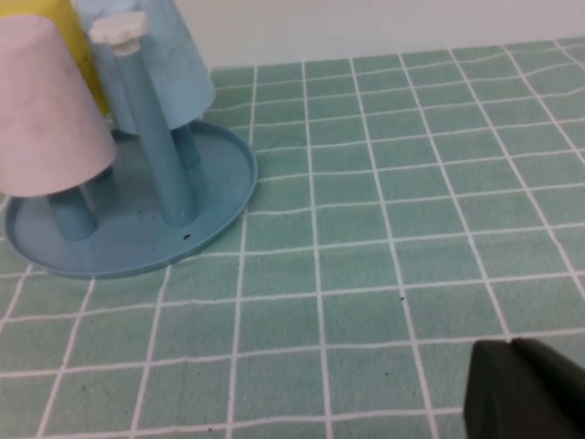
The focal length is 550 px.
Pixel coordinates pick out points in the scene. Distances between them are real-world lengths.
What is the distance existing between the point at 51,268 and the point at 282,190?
15.7 cm

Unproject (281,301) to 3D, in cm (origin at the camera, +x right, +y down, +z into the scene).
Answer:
(-0.2, 4.2, 31.1)

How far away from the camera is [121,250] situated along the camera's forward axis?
1.167 ft

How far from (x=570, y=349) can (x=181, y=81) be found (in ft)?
0.87

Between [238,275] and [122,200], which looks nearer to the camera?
[238,275]

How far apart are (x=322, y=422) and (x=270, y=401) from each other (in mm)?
27

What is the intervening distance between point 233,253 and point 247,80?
226mm

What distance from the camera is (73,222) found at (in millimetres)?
360

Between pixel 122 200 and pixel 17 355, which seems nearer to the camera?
pixel 17 355

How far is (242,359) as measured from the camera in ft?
0.94

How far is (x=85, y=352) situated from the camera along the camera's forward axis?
0.996 feet

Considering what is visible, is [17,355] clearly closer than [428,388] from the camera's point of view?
No

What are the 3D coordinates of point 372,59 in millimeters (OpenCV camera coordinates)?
(81, -155, 514)

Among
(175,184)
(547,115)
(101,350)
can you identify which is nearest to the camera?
(101,350)

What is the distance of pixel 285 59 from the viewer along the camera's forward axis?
0.53 m

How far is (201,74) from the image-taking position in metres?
0.36

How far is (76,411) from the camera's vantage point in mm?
276

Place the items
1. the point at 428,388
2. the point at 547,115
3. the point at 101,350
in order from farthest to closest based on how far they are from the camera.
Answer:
1. the point at 547,115
2. the point at 101,350
3. the point at 428,388

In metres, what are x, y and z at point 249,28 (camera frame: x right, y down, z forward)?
(-0.033, -0.183, 0.510)

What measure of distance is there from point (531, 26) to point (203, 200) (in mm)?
342

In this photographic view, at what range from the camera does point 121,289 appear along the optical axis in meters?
0.33

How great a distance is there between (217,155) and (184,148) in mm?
35

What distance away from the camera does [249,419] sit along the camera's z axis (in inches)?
10.30
